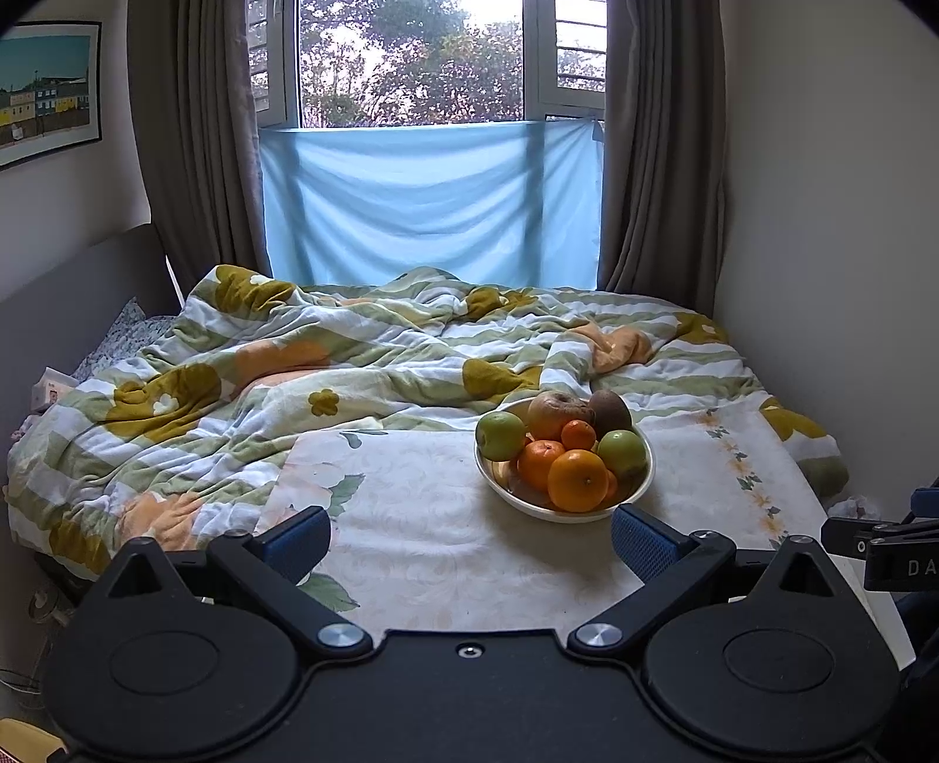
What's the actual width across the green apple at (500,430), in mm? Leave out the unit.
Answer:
50
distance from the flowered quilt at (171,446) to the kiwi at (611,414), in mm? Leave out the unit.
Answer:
854
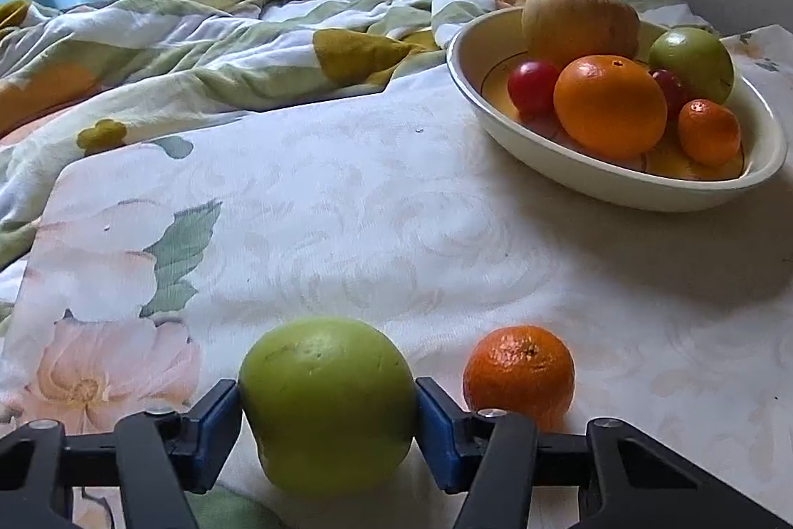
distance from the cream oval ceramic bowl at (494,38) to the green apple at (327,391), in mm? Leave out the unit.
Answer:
260
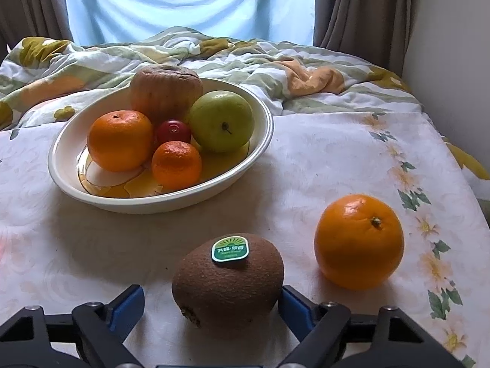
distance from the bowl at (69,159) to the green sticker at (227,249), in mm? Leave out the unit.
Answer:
175
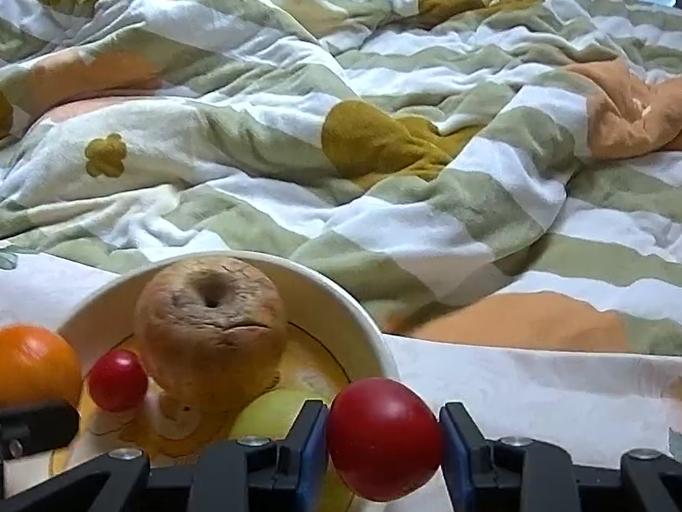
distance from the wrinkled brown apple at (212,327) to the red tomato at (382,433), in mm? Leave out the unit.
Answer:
125
